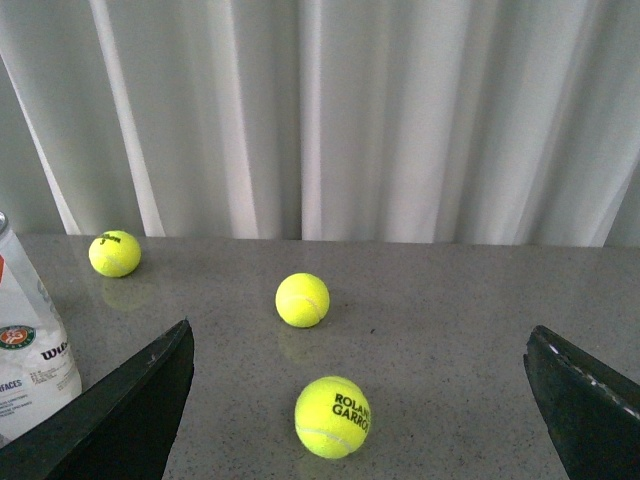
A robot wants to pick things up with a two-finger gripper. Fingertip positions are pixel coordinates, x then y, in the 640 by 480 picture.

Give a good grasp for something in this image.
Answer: [[283, 415], [381, 422]]

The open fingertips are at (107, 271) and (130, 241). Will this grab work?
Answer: Yes

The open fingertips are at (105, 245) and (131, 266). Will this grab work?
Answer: Yes

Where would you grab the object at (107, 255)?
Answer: [[84, 257], [142, 255]]

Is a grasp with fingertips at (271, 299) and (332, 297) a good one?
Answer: Yes

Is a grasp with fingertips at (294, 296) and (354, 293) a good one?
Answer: No

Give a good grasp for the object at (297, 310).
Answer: [[269, 298], [335, 304]]

